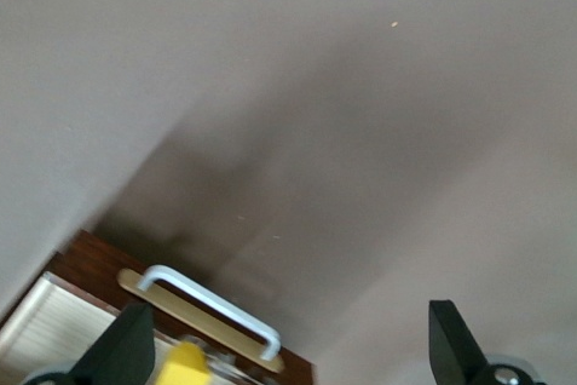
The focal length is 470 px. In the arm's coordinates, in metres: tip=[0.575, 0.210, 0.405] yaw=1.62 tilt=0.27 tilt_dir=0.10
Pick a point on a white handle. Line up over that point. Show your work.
White handle: pixel (157, 271)
Where the gripper would land: (304, 59)
Gap right in the picture: about -0.153 m
Gap up in the picture: about -0.183 m
Picture right, in the arm's axes = (cos(yaw), sin(yaw)) = (cos(1.62), sin(1.62)) = (-0.049, 0.999)
Picture up, in the arm's axes = (-sin(yaw), cos(yaw)) = (-0.999, -0.049)
Move = gap right * picture right + gap up * picture up = -0.153 * (-0.049, 0.999) + (-0.183) * (-0.999, -0.049) = (0.190, -0.144) m
Target = tip + move = (0.575, 0.210) + (0.190, -0.144) = (0.765, 0.066) m
Length of the move = sqrt(0.190^2 + (-0.144)^2) = 0.238 m
Lined up before moving (within 0.02 m)? 0.238 >= 0.02, so no
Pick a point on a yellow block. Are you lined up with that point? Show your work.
Yellow block: pixel (184, 374)
Where the gripper would land: (304, 59)
Gap right in the picture: about -0.130 m
Gap up in the picture: about -0.286 m
Picture right, in the arm's axes = (cos(yaw), sin(yaw)) = (cos(1.62), sin(1.62)) = (-0.049, 0.999)
Picture up, in the arm's axes = (-sin(yaw), cos(yaw)) = (-0.999, -0.049)
Move = gap right * picture right + gap up * picture up = -0.130 * (-0.049, 0.999) + (-0.286) * (-0.999, -0.049) = (0.292, -0.116) m
Target = tip + move = (0.575, 0.210) + (0.292, -0.116) = (0.867, 0.094) m
Length of the move = sqrt(0.292^2 + (-0.116)^2) = 0.314 m
Lined up (within 0.02 m)? 0.314 >= 0.02, so no
